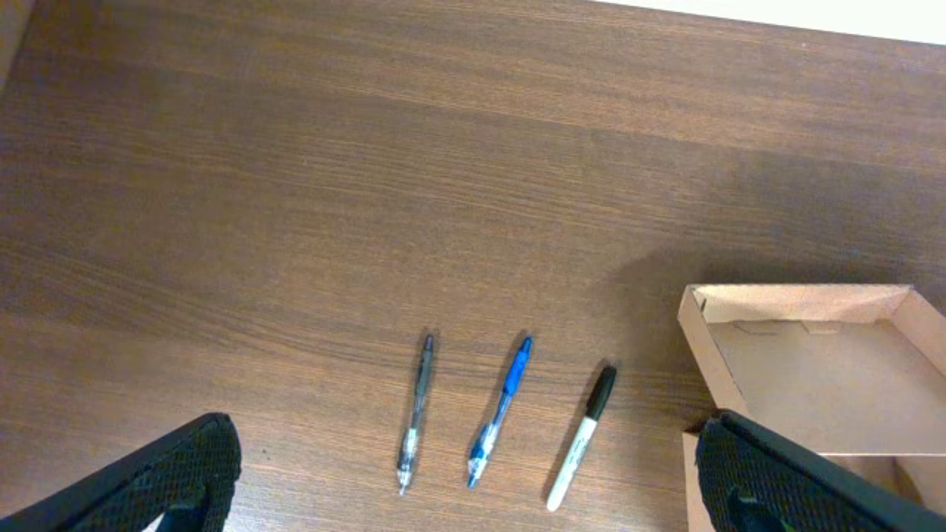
**State the gripper-frame displacement from the fingertips to the blue pen at column 481, row 451.**
right: 0.006 m, down: 0.266 m and forward: 0.242 m

**How big is the sideways gap from the hand to the grey pen at column 411, row 435, and which way?**
left: 0.057 m

**how far is the grey pen at column 411, row 435 in front of gripper along the direction its pointing**
approximately 0.253 m

